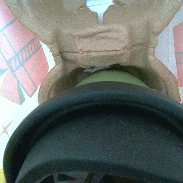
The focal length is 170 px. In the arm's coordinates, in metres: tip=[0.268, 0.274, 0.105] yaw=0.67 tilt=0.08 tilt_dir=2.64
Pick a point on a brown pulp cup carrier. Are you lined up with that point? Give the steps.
Brown pulp cup carrier: at (101, 41)
Where the gripper would land: (112, 108)
Error right in the image ≈ -0.007 m
Error up in the image ≈ 0.064 m
Image right, in the arm's axes = (cos(yaw), sin(yaw)) = (cos(0.67), sin(0.67)) = (0.784, 0.621)
Image up, in the arm's axes = (-sin(yaw), cos(yaw)) = (-0.621, 0.784)
Move = error right × image right + error up × image up = -0.007 × (0.784, 0.621) + 0.064 × (-0.621, 0.784) = (-0.045, 0.046) m
Target = tip + move = (0.268, 0.274) + (-0.045, 0.046) = (0.223, 0.320) m
Length of the move = √((-0.045)² + 0.046²) = 0.064 m
Lined up (within 0.02 m)? 0.064 ≥ 0.02, so no
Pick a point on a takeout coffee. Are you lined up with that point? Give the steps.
Takeout coffee: at (111, 77)
Where the gripper would land: (112, 108)
Error right in the image ≈ 0.000 m
Error up in the image ≈ 0.043 m
Image right, in the arm's axes = (cos(yaw), sin(yaw)) = (cos(0.67), sin(0.67)) = (0.784, 0.621)
Image up, in the arm's axes = (-sin(yaw), cos(yaw)) = (-0.621, 0.784)
Move = error right × image right + error up × image up = 0.000 × (0.784, 0.621) + 0.043 × (-0.621, 0.784) = (-0.027, 0.034) m
Target = tip + move = (0.268, 0.274) + (-0.027, 0.034) = (0.241, 0.308) m
Length of the move = √((-0.027)² + 0.034²) = 0.043 m
Lined up (within 0.02 m)? 0.043 ≥ 0.02, so no
